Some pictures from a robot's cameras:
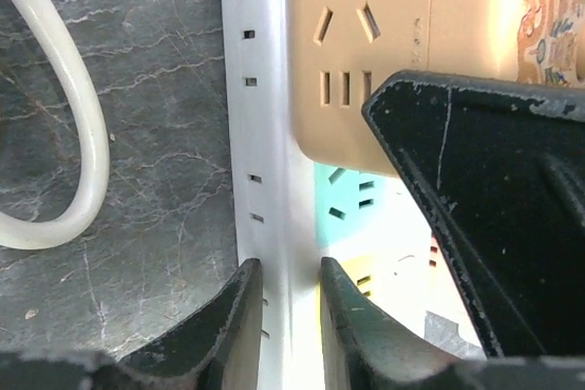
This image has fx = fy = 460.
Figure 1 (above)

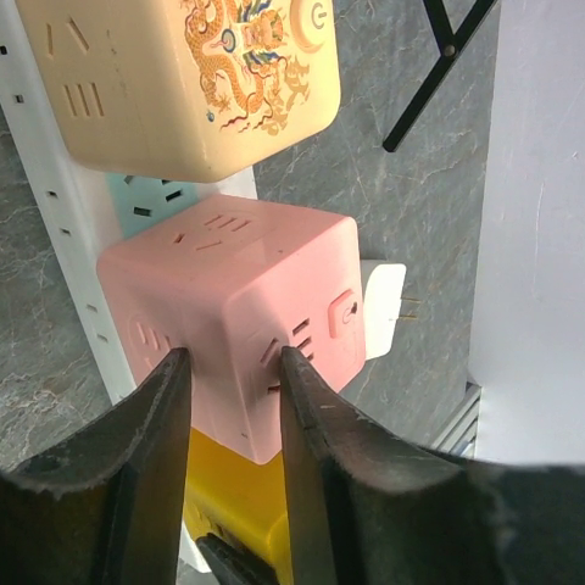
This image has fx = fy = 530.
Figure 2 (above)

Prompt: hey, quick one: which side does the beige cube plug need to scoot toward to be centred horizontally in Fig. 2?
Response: Right

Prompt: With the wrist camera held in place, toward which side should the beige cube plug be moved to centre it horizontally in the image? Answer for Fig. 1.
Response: Left

